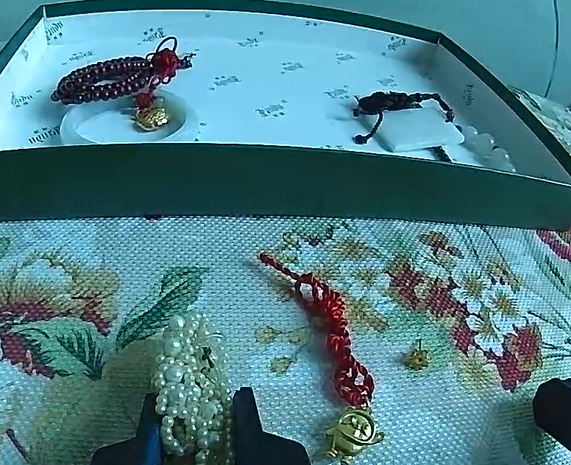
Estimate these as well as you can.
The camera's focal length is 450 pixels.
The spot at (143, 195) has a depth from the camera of 17.1 cm.
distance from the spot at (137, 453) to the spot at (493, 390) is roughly 13.3 cm
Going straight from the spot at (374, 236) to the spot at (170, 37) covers 22.9 cm.
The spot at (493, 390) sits 15.3 cm from the camera.
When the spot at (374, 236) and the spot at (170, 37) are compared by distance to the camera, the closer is the spot at (374, 236).
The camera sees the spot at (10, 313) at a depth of 13.4 cm.
